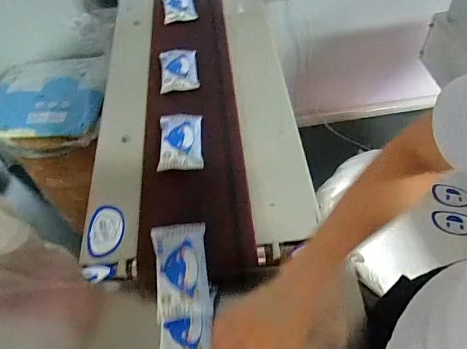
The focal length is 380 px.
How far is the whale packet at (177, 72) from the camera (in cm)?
90.5
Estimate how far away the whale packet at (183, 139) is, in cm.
77.4
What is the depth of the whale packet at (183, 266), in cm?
61.1
